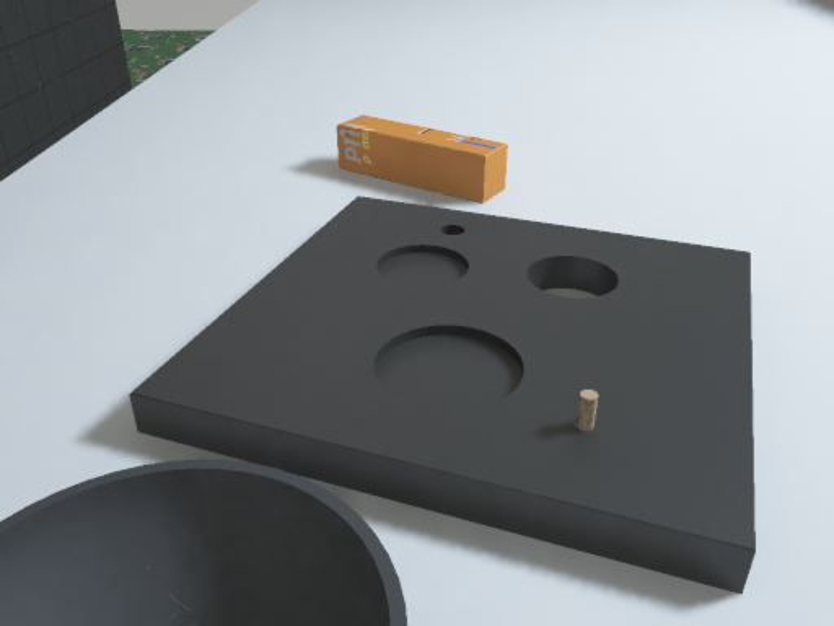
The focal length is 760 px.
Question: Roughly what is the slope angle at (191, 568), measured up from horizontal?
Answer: 38°

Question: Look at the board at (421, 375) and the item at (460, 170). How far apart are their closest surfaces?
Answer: 4 cm

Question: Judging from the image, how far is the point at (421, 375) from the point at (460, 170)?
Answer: 18 cm

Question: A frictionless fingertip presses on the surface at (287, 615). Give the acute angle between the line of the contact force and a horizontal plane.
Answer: 54°

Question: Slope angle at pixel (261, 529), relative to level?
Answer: 51°

